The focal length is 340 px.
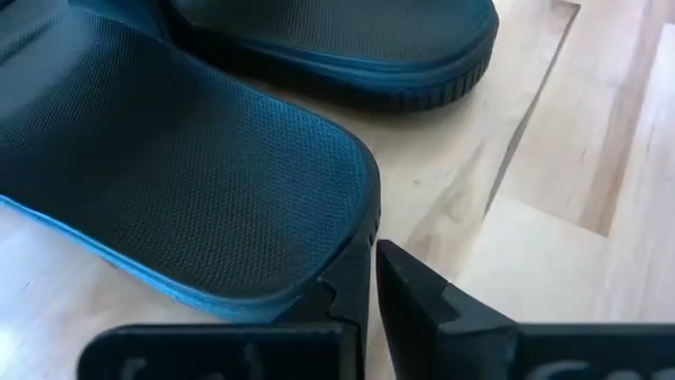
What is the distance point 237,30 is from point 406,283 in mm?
148

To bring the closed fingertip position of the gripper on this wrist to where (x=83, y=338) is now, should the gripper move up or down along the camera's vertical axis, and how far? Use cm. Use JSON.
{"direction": "down", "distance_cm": 3.4}

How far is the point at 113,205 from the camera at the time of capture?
4.58 inches

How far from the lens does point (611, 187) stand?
149mm

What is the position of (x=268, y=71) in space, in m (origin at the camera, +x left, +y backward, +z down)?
(0.035, -0.167, -0.060)

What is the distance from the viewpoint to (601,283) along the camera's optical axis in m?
0.126

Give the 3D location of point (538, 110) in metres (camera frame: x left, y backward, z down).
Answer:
(-0.105, -0.179, -0.044)

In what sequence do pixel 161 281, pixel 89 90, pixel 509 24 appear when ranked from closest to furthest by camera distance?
1. pixel 161 281
2. pixel 89 90
3. pixel 509 24

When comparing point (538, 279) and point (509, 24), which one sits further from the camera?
point (509, 24)

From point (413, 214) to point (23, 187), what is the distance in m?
0.146

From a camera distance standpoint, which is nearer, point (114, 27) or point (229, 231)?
point (229, 231)

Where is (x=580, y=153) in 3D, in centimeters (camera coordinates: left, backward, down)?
(-11.5, -16.1, -1.9)

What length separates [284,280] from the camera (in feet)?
0.335

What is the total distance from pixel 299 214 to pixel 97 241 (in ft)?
0.215

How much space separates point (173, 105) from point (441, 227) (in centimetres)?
12.1

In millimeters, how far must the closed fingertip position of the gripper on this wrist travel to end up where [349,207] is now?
17

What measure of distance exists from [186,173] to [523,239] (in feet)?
0.438

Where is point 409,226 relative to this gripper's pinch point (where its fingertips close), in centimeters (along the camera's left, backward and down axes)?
(-1.9, -3.4, -0.5)

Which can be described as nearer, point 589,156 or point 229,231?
point 229,231

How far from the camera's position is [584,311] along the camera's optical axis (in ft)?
0.394

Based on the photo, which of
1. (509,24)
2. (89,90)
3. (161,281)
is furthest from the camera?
(509,24)

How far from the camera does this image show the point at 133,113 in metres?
0.137

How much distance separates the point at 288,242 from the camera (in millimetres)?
109

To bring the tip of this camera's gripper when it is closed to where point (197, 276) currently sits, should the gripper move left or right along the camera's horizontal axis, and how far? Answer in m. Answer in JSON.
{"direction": "left", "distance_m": 0.053}

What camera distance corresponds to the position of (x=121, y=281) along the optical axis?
133 mm

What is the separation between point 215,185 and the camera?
121 mm

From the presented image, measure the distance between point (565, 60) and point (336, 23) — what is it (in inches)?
5.58
